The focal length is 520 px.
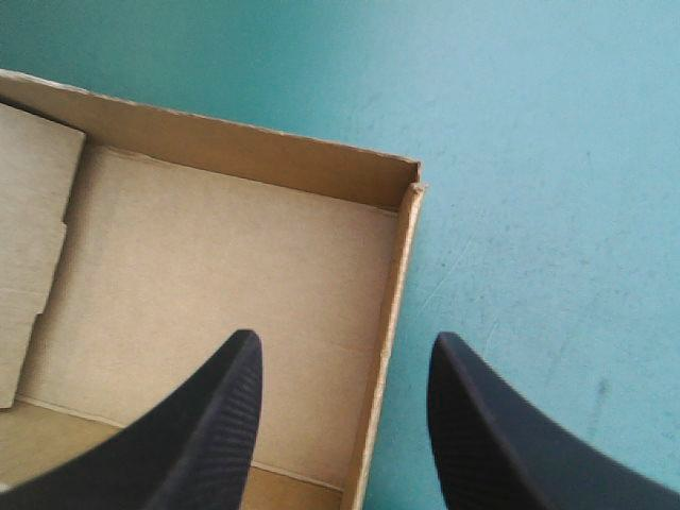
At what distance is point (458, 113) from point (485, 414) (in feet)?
0.98

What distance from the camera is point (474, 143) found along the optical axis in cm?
35.2

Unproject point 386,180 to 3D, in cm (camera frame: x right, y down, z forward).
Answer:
(2.6, -2.8, 28.9)

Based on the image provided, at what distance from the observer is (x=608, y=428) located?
1.054 ft

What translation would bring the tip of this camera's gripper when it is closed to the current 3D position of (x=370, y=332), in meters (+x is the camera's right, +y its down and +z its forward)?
(0.019, 0.034, 0.220)

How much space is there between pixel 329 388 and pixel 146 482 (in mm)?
286

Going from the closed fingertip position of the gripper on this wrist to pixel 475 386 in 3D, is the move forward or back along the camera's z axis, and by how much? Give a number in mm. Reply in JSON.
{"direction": "back", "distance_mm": 29}

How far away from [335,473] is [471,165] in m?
0.22

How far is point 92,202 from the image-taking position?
0.37 meters

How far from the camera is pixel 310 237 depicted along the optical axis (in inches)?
13.96

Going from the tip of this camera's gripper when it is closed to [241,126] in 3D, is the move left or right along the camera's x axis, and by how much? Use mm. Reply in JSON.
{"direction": "left", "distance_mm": 50}

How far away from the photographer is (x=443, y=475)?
4.20 inches

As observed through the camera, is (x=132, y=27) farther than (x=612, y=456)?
Yes

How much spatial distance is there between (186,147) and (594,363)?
286 mm

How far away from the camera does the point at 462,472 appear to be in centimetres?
9.3

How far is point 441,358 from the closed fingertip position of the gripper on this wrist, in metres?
0.03

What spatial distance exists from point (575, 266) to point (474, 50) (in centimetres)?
15.8

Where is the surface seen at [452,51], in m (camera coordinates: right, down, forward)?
(0.078, -0.123, 0.361)

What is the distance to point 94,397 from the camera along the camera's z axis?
352 millimetres

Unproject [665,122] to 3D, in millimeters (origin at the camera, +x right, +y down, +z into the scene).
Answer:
(210, -69, 341)

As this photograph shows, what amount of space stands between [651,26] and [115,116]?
0.34 meters

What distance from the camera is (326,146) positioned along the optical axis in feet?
0.84

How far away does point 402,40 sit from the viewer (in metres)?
0.37
